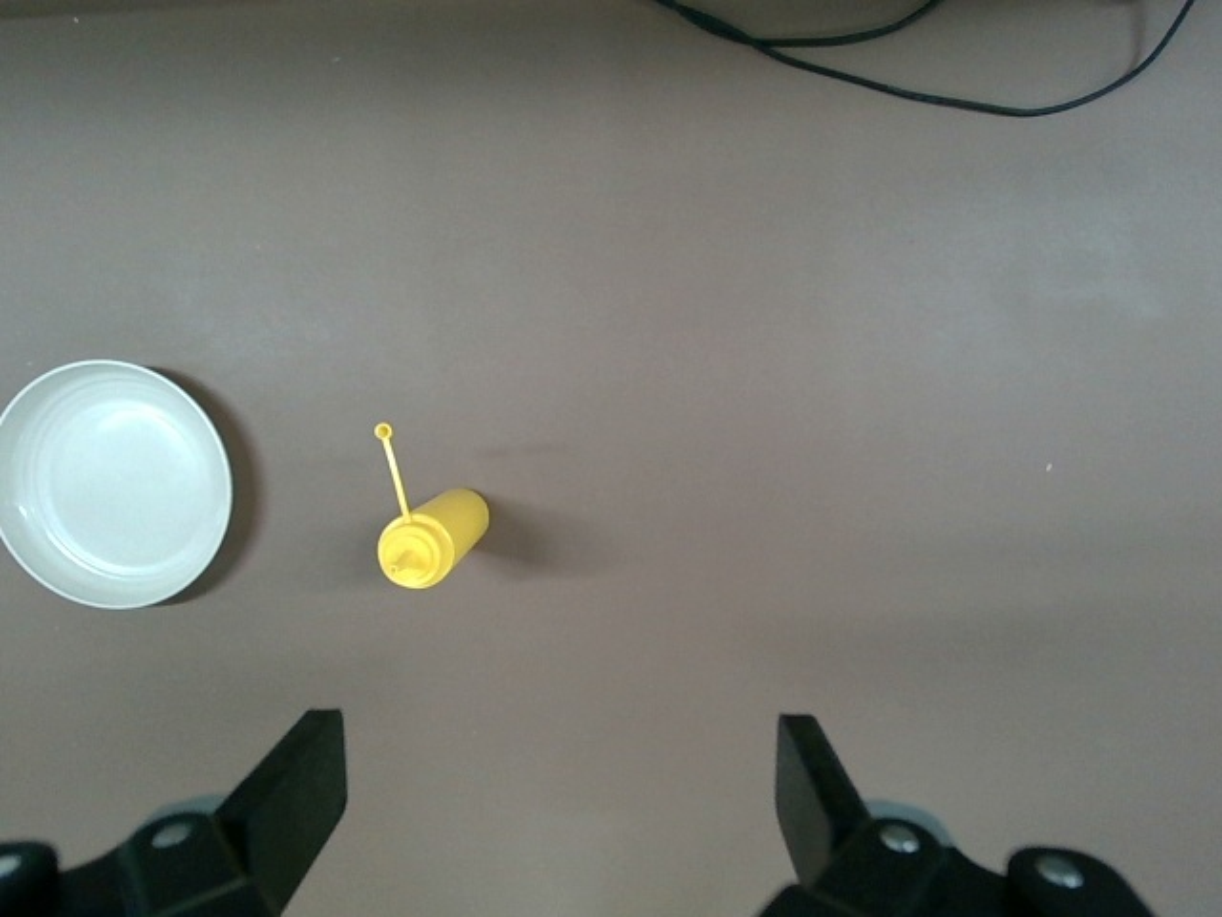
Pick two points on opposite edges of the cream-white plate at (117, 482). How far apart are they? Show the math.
True size ≈ 19.9 cm
Edge pixels: (116, 362), (116, 608)
Apparent size = 608 - 362 = 246 px
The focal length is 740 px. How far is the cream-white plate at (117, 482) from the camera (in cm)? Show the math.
Distance from the camera = focal length × true size / apparent size = 740 × 19.9 / 246 = 59.9 cm
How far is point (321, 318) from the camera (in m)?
0.587
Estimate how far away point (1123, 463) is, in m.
0.576
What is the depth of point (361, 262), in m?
0.581
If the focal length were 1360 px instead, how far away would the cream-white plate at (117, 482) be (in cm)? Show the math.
Distance from the camera = focal length × true size / apparent size = 1360 × 19.9 / 246 = 110.0 cm
